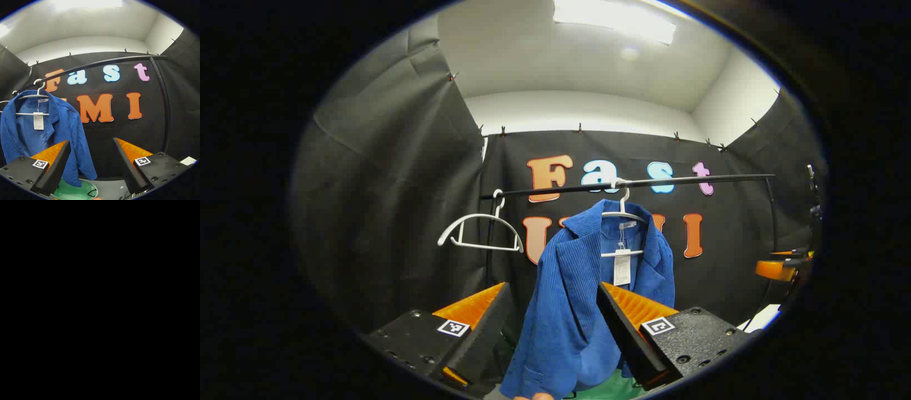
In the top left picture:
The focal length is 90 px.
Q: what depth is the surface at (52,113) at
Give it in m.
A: It's about 0.363 m away.
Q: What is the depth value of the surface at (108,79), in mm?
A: 990 mm or so.
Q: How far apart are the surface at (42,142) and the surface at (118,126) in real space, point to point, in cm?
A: Roughly 72.6 cm.
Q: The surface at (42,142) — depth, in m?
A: I'd estimate 0.324 m.
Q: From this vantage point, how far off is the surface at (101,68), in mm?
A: The surface at (101,68) sits about 1036 mm away.
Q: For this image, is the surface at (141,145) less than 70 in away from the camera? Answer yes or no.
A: yes
